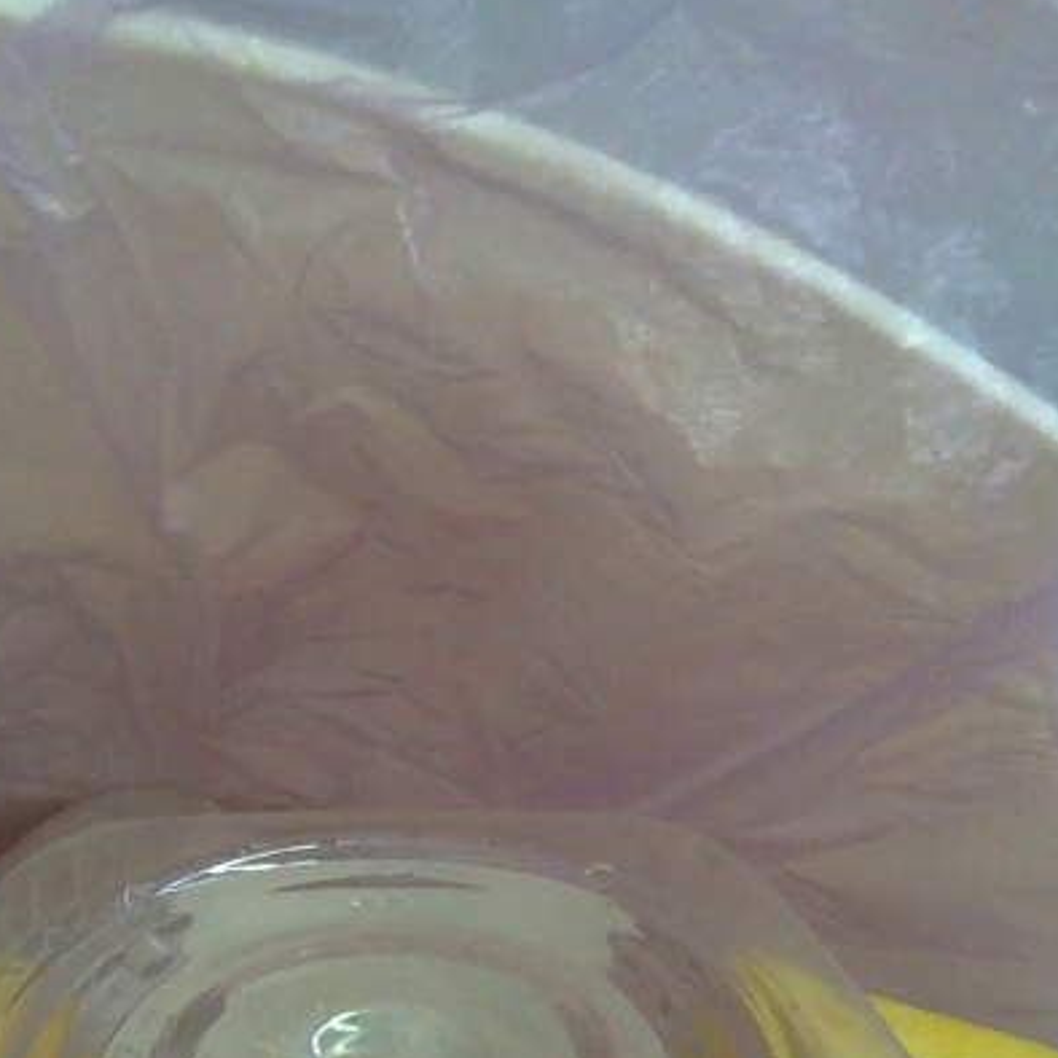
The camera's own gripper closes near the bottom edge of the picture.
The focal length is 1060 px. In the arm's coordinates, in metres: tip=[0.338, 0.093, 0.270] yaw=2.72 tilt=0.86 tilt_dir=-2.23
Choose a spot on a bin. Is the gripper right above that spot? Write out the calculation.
Bin: pixel (796, 315)
Going straight down, the gripper lands at: (385, 1025)
Gap right in the picture ≈ 0.019 m
Gap up in the picture ≈ 0.046 m
Picture right, in the arm's axes = (cos(yaw), sin(yaw)) = (cos(2.72), sin(2.72)) = (-0.912, 0.409)
Picture up, in the arm's axes = (-sin(yaw), cos(yaw)) = (-0.409, -0.912)
Move = gap right · picture right + gap up · picture up = 0.019 · (-0.912, 0.409) + 0.046 · (-0.409, -0.912) = (-0.036, -0.034) m
Goal = tip + move = (0.338, 0.093) + (-0.036, -0.034) = (0.302, 0.059) m
Distance to move = √((-0.036)² + (-0.034)²) = 0.050 m
Lined up (within 0.02 m)? 0.050 ≥ 0.02, so no
